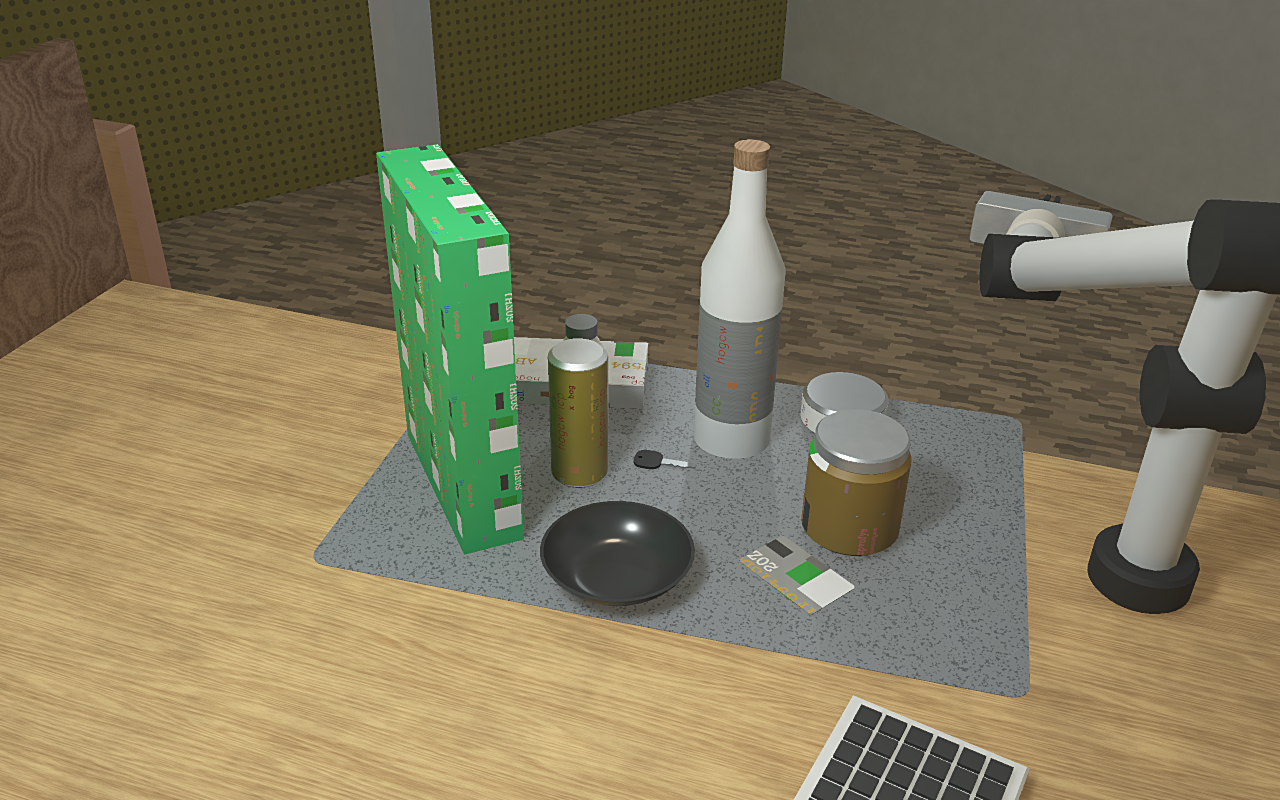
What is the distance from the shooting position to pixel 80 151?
4.338ft

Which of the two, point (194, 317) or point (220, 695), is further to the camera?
point (194, 317)

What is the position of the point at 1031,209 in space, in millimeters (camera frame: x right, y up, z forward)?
(412, 200, 1235)

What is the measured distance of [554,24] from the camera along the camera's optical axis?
433.0 cm

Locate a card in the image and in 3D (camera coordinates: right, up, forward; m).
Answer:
(797,574), at (0.133, -0.147, 0.992)

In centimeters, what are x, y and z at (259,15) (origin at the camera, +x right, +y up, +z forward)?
(-119.2, 120.5, 367.8)

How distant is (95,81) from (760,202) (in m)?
3.102

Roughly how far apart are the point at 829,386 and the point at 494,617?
16.95 inches

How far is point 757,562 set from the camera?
1004 mm

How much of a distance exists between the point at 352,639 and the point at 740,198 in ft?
1.599

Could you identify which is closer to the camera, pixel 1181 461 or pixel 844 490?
pixel 1181 461

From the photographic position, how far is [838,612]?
3.134ft

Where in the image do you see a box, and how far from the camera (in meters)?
[455,342], 0.896 meters

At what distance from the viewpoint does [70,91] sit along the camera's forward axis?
1292 millimetres

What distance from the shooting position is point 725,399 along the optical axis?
109.9cm

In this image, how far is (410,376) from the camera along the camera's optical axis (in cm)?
107.1

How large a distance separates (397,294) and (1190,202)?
341.3cm

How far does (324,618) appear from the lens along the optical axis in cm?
94.1

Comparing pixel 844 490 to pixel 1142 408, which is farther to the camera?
pixel 844 490
